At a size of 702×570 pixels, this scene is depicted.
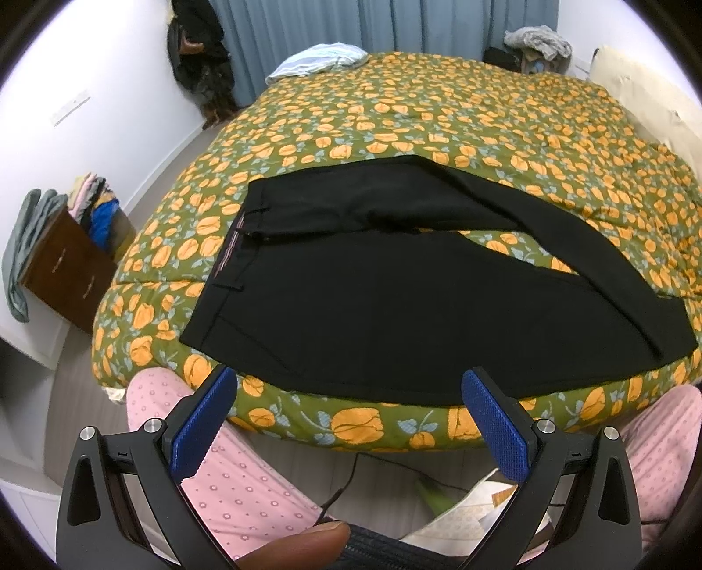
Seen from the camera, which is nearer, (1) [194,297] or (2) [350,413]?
(2) [350,413]

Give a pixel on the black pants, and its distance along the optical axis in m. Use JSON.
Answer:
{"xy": [395, 307], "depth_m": 0.314}

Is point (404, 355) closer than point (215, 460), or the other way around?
point (215, 460)

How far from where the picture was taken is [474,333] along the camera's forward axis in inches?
11.37

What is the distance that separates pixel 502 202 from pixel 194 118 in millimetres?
2779

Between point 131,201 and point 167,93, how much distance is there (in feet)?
3.306

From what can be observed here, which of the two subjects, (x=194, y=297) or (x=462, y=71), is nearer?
(x=194, y=297)

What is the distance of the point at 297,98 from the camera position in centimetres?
80.9

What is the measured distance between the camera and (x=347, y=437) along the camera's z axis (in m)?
0.266

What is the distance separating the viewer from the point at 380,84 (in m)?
0.812

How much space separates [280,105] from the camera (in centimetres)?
79.0

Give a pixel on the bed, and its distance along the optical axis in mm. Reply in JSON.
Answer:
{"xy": [395, 131], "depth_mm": 564}

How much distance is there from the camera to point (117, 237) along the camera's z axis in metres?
1.089

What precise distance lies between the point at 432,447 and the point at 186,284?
420 millimetres

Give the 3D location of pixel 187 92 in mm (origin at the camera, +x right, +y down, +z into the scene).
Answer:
(-1489, -1830, 1676)

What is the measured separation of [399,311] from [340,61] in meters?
1.319

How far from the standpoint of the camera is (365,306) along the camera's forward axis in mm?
318

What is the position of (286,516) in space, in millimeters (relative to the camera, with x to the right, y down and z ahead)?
(-56, 209, 179)

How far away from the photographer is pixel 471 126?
59.4 cm
